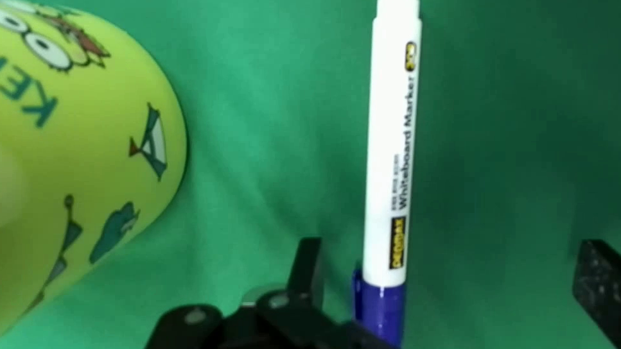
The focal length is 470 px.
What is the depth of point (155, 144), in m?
0.145
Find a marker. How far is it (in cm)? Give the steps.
Position in the image: (379, 280)
Edge pixels: (367, 169), (412, 172)
Apparent span = √((412 - 367)² + (172 - 169)²) = 45 px
True span ≈ 1.5 cm
Depth = focal length × true span / apparent span = 470 × 1.5 / 45 = 15.7 cm
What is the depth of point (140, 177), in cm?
13.7
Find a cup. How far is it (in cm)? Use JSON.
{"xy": [69, 135], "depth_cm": 10.7}
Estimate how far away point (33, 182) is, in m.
0.094
